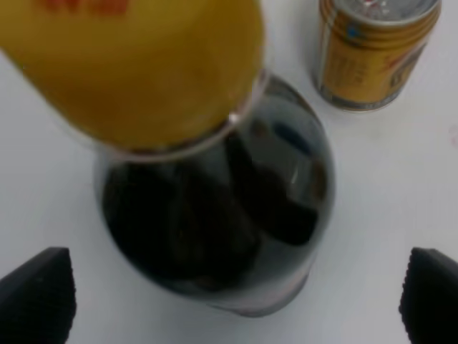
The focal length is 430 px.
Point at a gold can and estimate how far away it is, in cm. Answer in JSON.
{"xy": [373, 39], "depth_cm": 22.3}
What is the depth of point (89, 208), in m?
0.29
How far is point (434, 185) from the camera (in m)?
0.28
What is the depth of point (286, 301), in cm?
25.7
